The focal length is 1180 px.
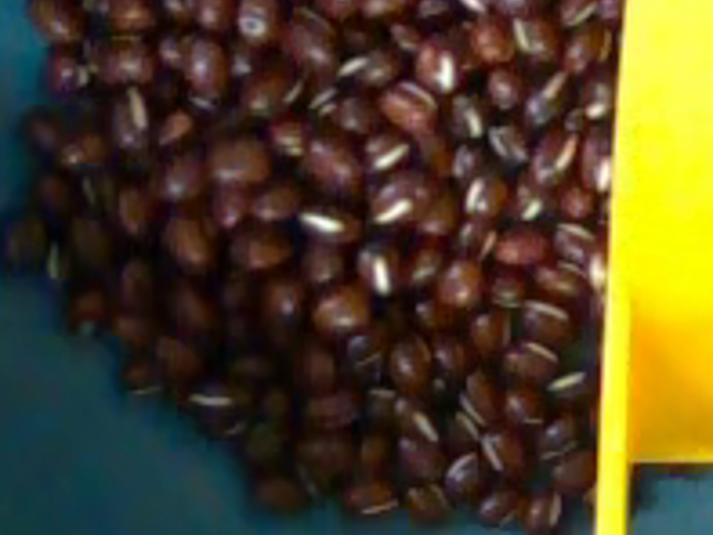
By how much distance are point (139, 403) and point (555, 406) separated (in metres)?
0.054

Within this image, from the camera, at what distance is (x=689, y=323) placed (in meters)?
0.101

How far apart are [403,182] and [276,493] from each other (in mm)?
45

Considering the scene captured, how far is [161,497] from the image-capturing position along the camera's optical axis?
6.14 inches

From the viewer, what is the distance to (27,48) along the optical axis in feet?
0.530

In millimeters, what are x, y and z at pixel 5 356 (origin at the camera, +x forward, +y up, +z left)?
(154, -11, 41)

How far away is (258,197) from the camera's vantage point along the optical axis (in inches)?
6.27

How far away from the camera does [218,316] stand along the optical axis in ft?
0.537

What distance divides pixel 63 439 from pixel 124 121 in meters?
0.041

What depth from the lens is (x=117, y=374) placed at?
6.42 inches

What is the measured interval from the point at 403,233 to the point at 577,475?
0.132ft

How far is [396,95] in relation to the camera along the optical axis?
15.7 cm

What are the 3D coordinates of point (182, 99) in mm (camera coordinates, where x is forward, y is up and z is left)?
(160, 21, 21)

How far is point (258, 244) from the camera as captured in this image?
0.524 feet

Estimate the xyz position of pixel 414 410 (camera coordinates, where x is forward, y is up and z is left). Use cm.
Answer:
(16.2, -1.9, -0.8)

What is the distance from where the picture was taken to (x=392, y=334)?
16.4cm
